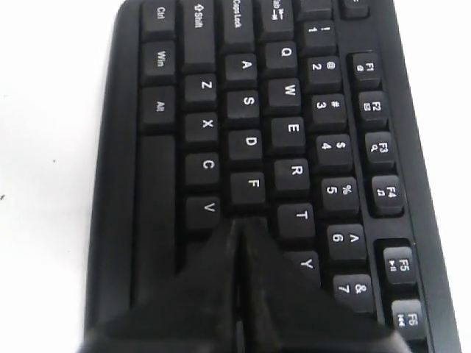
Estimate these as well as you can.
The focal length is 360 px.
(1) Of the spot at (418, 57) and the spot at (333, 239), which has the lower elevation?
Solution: It's the spot at (418, 57).
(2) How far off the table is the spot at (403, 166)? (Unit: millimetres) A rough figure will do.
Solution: Its height is 18 millimetres.
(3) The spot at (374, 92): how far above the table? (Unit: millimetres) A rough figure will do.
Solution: Its height is 22 millimetres.
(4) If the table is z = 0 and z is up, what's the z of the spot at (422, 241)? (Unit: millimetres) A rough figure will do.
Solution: It's 18 millimetres up.
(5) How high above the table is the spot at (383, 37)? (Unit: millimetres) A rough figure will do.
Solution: Its height is 18 millimetres.
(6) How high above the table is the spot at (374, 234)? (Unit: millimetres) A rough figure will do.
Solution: Its height is 18 millimetres.
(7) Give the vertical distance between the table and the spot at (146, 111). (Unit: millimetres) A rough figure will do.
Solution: It's 18 millimetres up.
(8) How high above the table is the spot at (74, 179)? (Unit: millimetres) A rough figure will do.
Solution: Its height is 0 millimetres.
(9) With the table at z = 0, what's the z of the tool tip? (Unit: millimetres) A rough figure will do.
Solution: I'd estimate 45 millimetres.
